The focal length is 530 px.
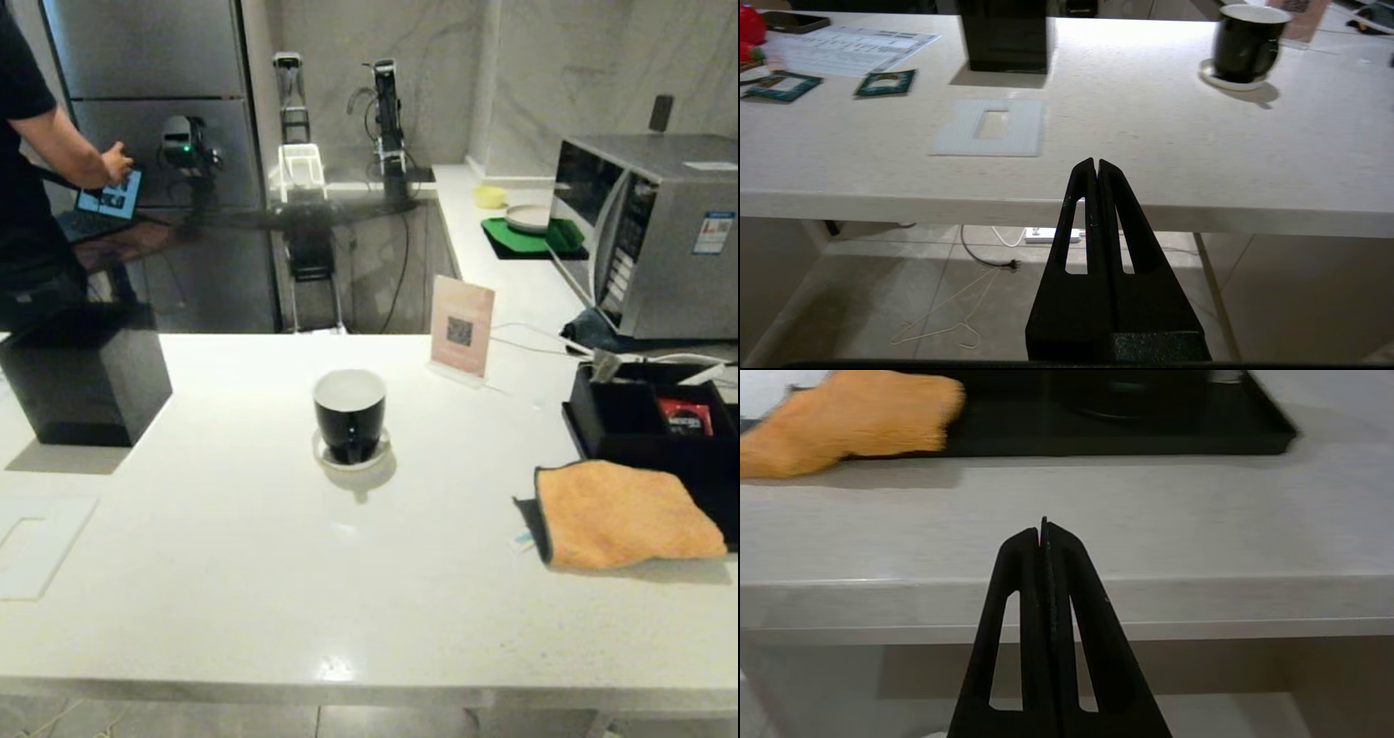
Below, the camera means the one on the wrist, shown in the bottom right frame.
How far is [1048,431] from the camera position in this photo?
431 mm

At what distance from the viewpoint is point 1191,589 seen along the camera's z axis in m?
0.329

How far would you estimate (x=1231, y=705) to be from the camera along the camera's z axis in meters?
0.710

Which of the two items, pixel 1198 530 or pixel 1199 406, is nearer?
pixel 1198 530

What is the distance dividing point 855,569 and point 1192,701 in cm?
52.9

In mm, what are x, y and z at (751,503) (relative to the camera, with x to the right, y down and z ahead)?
(-222, -36, 347)

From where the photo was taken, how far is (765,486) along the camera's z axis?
362 mm

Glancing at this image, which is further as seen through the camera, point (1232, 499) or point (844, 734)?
point (844, 734)

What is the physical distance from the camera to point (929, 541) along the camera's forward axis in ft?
1.087

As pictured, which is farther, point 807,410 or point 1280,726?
point 1280,726

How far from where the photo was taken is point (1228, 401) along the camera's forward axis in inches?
18.64

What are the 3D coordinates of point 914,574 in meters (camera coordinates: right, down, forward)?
(-0.092, 0.012, 0.309)

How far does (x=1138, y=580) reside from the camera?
1.053 ft

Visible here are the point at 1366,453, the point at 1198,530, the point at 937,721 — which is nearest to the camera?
the point at 1198,530

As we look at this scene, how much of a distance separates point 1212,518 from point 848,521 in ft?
0.804

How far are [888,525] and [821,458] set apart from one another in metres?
0.081

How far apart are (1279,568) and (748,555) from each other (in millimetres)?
330

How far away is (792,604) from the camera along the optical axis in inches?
11.84

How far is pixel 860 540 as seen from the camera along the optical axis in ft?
1.071

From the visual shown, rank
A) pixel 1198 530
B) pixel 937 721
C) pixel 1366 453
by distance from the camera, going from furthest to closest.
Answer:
1. pixel 937 721
2. pixel 1366 453
3. pixel 1198 530

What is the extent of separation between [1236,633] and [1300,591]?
0.149ft

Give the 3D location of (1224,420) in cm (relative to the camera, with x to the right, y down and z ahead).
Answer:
(12.6, -10.8, 45.2)

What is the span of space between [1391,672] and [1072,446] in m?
0.403
